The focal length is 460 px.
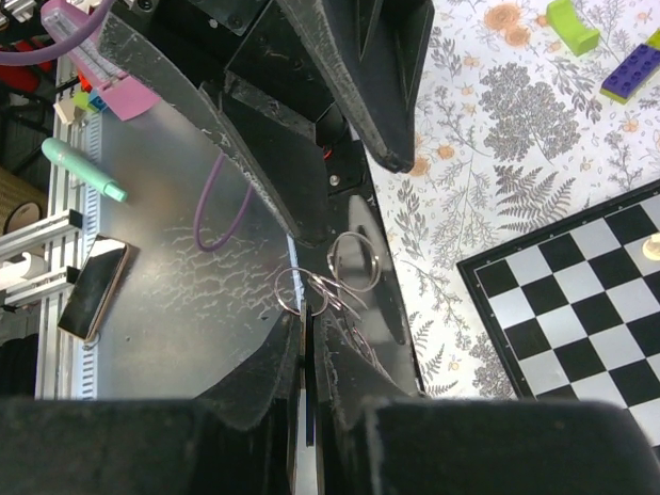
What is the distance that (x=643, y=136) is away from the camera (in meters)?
0.529

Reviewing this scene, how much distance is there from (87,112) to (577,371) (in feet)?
2.983

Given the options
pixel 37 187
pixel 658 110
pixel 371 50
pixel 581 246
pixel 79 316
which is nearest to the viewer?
pixel 371 50

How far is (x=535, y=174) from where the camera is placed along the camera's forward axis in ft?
1.817

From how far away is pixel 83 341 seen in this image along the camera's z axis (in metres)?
0.692

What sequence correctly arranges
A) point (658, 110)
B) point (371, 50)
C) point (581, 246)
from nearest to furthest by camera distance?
1. point (371, 50)
2. point (581, 246)
3. point (658, 110)

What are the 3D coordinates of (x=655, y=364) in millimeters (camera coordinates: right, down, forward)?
(304, 109, 438)

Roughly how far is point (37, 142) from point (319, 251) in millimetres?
2105

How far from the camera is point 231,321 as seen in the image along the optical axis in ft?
2.034

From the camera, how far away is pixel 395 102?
0.521 ft

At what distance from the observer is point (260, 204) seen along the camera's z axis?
0.667 m

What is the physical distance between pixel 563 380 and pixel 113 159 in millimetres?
763

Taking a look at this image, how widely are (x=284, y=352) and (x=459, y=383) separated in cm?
45.2

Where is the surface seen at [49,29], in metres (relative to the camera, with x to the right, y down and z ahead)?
(-0.425, -0.331, 0.680)

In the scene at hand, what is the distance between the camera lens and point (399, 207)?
1.960 feet

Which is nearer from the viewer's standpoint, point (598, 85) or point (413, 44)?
point (413, 44)

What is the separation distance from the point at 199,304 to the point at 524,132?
482 mm

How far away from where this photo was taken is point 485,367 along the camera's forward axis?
50.4 centimetres

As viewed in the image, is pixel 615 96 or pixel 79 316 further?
pixel 79 316

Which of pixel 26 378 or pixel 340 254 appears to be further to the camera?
pixel 26 378

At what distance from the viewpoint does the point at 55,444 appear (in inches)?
1.22

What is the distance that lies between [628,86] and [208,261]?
1.861 ft

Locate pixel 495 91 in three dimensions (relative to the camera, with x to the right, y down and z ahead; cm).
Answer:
(21.3, -20.2, 60.7)
